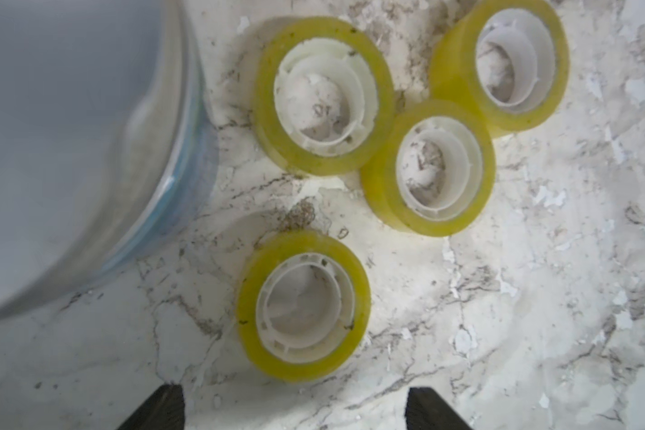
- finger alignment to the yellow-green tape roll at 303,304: right 0.004 m / up 0.006 m
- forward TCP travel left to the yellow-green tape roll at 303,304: 0.035 m
